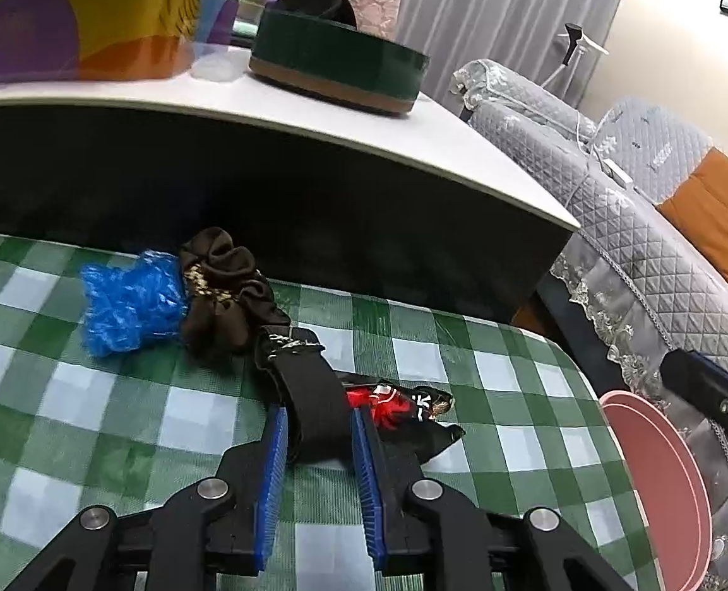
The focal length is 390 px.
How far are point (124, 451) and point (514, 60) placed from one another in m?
2.384

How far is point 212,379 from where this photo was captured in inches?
6.74

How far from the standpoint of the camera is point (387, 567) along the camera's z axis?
0.062m

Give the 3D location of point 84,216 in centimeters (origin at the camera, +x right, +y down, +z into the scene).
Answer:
(-16.7, -5.1, 18.8)

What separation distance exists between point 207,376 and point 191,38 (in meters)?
0.233

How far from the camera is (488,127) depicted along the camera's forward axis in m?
1.324

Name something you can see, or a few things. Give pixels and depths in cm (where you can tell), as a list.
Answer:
- green round tin [340, 59]: 23.1 cm
- colourful box [55, 34]
- brown crinkled wrapper [220, 292]: 17.0 cm
- black band [312, 406]
- green checked tablecloth [5, 425]: 10.6 cm

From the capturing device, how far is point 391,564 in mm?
62

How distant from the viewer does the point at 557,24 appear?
1624 mm

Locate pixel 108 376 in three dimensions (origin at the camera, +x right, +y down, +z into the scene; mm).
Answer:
(-117, 36, 148)

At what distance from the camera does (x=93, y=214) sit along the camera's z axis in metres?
0.188

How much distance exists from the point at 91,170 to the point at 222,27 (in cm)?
21.8

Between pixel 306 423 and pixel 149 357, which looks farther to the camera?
pixel 149 357

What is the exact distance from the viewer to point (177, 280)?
0.177 meters

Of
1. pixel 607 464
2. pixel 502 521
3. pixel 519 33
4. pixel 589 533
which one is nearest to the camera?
pixel 502 521

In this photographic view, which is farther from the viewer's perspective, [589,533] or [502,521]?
[589,533]

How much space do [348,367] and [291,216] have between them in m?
0.090

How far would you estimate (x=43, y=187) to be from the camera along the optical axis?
16.9cm
